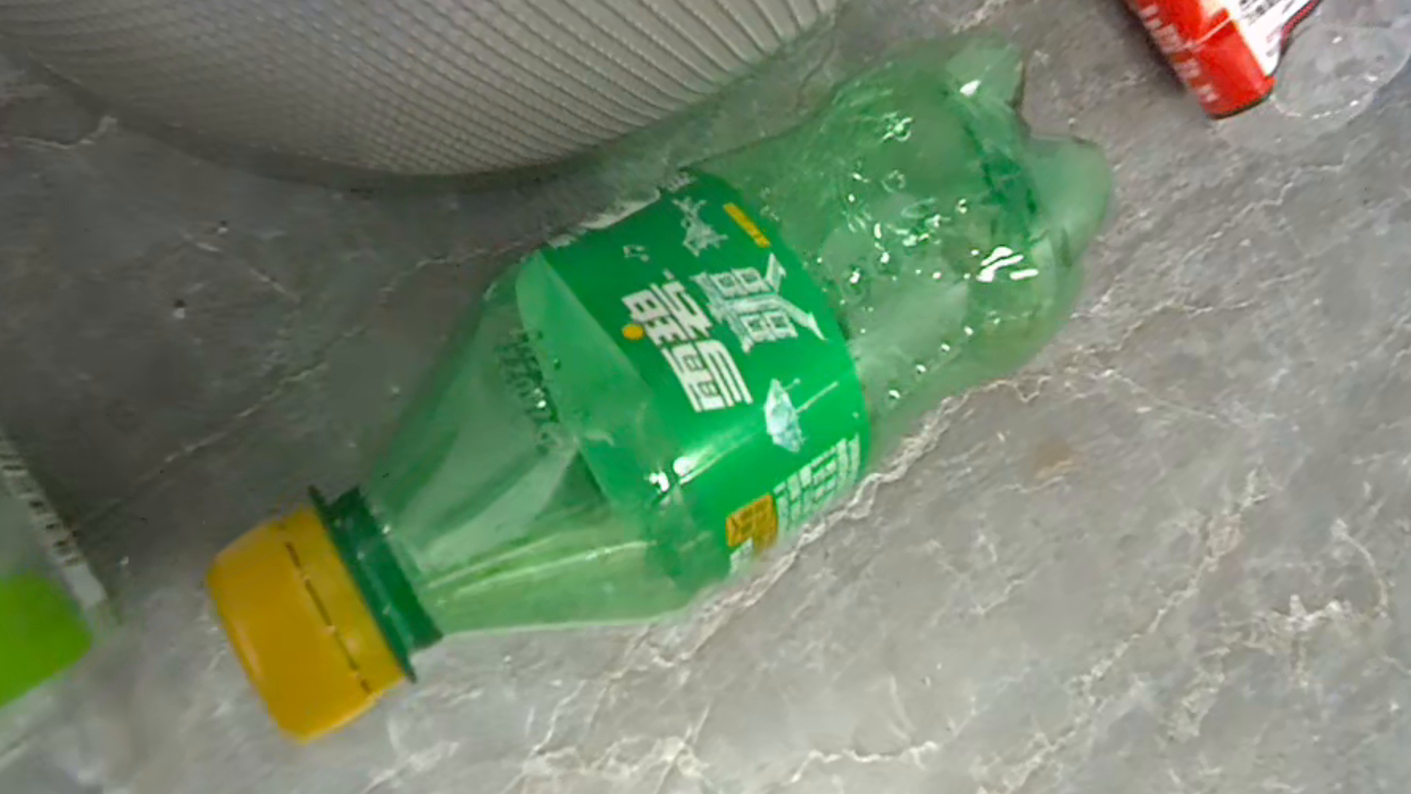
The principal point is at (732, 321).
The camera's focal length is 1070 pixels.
Estimate the camera-relative 3D coordinates of the green bottle. Units: cm. Axes: x right, y down, z forward.
Answer:
[-0.9, 0.7, 15.6]
